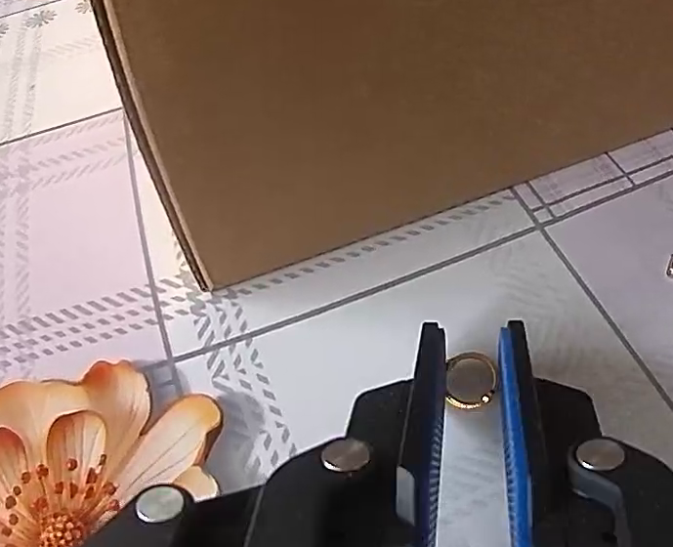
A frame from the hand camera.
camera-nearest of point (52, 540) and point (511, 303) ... point (52, 540)
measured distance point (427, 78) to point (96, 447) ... 0.107 m
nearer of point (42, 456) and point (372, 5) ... point (372, 5)
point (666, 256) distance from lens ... 0.142 m
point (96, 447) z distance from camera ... 0.123 m
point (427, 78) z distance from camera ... 0.113 m
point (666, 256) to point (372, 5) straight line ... 0.103 m
